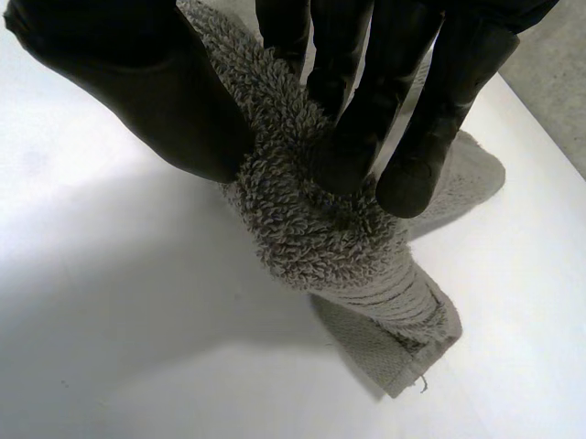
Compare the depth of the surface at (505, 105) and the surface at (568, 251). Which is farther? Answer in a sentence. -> Measured from the camera, the farther of the surface at (505, 105) and the surface at (568, 251) is the surface at (505, 105).
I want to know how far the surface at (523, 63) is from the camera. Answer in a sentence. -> The surface at (523, 63) has a depth from the camera of 601mm.
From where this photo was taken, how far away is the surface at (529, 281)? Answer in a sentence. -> In this image, the depth of the surface at (529, 281) is roughly 414mm.
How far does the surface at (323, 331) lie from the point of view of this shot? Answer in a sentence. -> The surface at (323, 331) appears at a camera distance of 298mm.
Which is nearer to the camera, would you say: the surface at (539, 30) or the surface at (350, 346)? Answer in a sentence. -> Measured from the camera, the closer of the surface at (539, 30) and the surface at (350, 346) is the surface at (350, 346).
